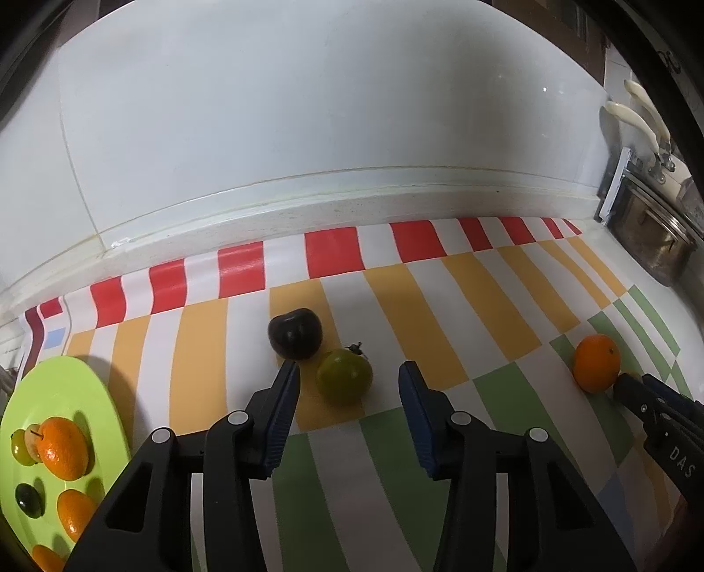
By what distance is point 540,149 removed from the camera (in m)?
0.230

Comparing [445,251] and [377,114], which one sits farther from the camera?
[445,251]

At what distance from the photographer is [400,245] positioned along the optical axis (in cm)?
22.4

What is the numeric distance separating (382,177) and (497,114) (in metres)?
0.144

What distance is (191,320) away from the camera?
171 millimetres

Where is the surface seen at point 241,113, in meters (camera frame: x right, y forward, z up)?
(-0.075, 0.145, 0.129)

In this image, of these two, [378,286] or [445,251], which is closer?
[378,286]

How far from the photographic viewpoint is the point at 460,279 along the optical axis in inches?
7.99

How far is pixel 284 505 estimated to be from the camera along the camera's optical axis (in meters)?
0.095

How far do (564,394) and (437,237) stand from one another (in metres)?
0.169

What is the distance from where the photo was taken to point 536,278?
208mm

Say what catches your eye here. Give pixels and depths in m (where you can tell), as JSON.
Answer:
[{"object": "round green fruit", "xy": [344, 376], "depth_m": 0.124}, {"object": "dark purple plum-like fruit", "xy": [296, 334], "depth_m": 0.140}, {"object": "lime-green plate", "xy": [84, 387]}]

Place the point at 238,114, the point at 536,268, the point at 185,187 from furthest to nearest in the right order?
the point at 536,268
the point at 185,187
the point at 238,114

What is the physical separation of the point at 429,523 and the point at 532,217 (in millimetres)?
340

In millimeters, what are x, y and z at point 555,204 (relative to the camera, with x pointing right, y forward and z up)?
(288, 280, 131)

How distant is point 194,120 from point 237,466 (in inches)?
7.93

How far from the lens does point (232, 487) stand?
0.049m

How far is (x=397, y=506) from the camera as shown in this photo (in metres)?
0.096
